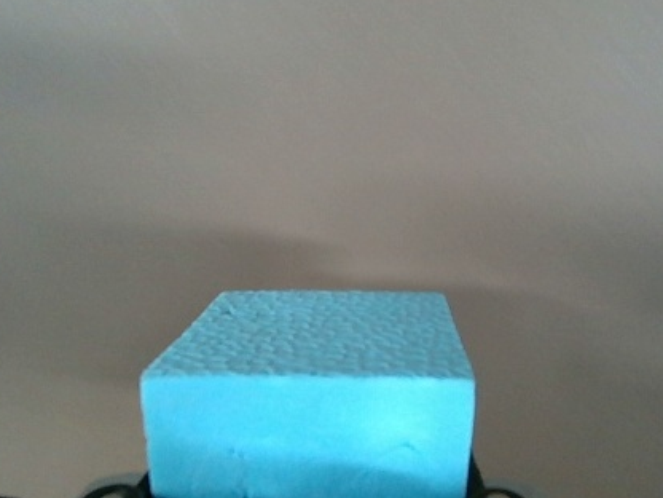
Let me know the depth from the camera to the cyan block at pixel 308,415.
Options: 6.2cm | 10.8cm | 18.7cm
10.8cm

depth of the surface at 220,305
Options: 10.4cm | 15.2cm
15.2cm

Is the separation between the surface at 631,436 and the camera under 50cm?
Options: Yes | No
Yes

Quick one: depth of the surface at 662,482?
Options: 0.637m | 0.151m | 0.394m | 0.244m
0.244m

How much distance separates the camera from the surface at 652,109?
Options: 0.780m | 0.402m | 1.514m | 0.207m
0.207m

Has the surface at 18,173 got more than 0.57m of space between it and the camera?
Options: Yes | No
No

